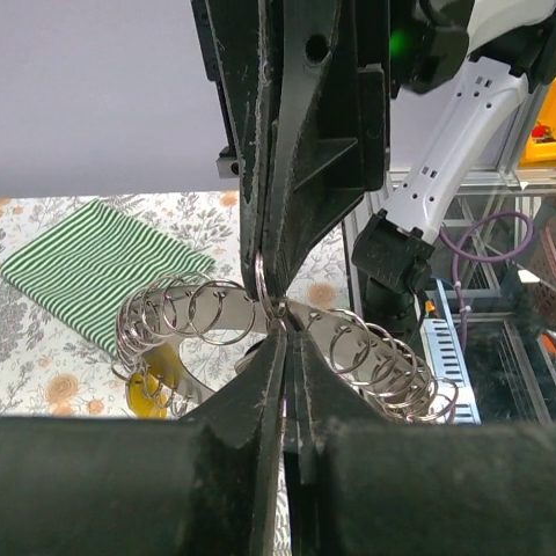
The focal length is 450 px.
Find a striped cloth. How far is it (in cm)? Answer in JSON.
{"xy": [99, 255], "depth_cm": 68.7}
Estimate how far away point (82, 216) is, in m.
0.732
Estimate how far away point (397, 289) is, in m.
0.509
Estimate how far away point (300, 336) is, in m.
0.134
